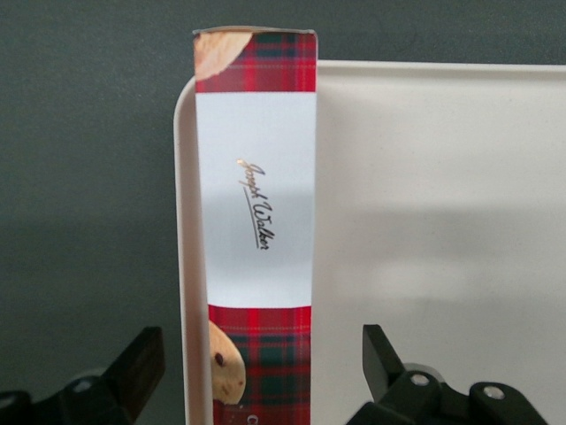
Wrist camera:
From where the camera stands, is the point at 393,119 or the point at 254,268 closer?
the point at 254,268
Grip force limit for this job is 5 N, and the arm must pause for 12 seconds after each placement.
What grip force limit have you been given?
The grip force limit is 5 N.
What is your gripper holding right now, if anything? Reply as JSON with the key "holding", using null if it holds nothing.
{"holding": null}
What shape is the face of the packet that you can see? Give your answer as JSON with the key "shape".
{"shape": "rectangle"}
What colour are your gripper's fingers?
Black.
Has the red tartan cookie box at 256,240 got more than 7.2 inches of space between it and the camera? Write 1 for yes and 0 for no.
0
